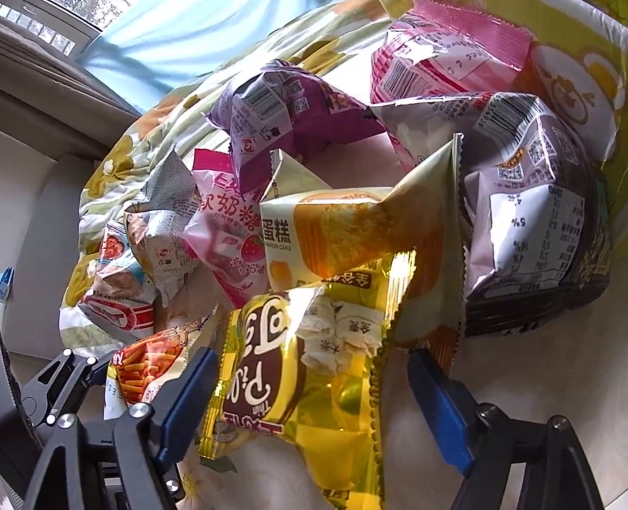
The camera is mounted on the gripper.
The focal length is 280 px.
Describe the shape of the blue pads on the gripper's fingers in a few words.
long, narrow and roughly rectangular
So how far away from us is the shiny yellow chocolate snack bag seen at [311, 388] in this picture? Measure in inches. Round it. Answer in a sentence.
The distance from the camera to the shiny yellow chocolate snack bag seen at [311, 388] is 3 in.
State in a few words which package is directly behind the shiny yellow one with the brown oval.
the cream-and-orange cake package
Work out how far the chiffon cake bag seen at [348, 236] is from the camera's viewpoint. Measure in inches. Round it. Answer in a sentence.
Seen from the camera, the chiffon cake bag seen at [348, 236] lies at a depth of 4 in.
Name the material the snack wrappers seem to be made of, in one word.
plastic
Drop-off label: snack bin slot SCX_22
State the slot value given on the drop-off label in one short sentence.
The slot on the label is SCX_22.
